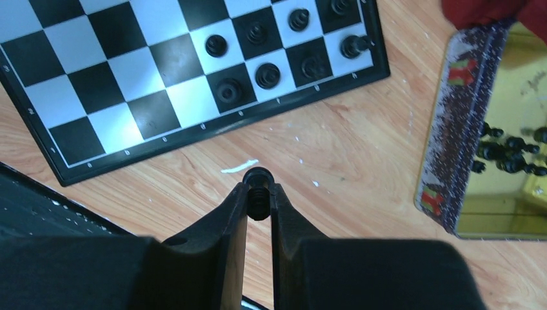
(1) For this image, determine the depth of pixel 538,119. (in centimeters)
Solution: 26.0 cm
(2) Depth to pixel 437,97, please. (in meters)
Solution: 0.245 m
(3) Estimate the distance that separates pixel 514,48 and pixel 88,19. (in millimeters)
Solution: 343 mm
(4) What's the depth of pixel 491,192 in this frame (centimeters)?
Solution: 27.6 cm
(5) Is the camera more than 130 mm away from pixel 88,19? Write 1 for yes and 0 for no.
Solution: 1
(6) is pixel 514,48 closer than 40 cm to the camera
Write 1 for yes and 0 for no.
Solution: 1
